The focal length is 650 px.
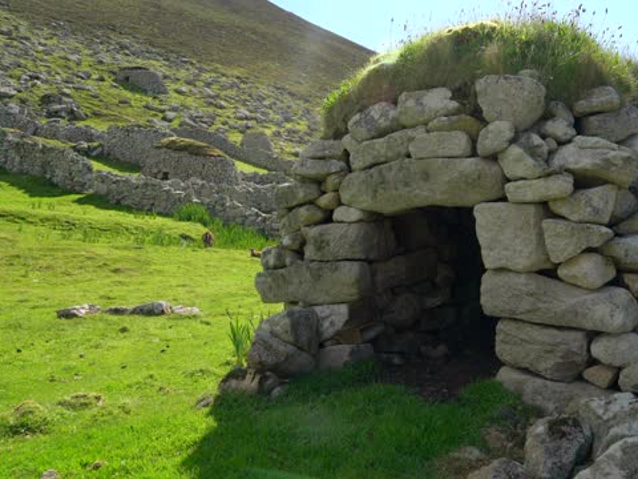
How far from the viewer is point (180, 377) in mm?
9751

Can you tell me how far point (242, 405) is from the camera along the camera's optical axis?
7.66 m

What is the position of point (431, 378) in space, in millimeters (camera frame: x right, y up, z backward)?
(1452, -1795, -8350)

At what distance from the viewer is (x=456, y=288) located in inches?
407

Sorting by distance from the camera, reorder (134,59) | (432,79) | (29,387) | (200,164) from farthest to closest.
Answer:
(134,59) > (200,164) > (29,387) > (432,79)

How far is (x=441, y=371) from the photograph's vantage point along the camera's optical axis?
862cm

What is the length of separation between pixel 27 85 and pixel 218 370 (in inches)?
1463

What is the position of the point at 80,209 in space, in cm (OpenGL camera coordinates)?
(-840, 105, -2345)

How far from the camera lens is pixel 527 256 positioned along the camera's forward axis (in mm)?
6714

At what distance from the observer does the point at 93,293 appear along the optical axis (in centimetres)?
1555

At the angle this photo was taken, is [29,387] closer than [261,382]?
No

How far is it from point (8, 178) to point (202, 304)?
1555cm

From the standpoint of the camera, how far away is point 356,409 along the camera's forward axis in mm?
7031

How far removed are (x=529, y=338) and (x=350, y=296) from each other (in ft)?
7.95

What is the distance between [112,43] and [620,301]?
211ft

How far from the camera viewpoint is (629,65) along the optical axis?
8.11 metres

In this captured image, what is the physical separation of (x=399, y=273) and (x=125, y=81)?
46479 mm

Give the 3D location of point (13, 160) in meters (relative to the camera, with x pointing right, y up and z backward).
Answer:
(-12.55, 3.26, -27.52)

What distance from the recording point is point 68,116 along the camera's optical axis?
3791 centimetres

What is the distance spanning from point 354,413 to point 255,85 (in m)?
61.1

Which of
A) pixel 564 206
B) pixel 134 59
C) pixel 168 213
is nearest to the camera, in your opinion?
pixel 564 206

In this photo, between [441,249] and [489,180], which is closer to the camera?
[489,180]

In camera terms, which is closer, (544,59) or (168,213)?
(544,59)
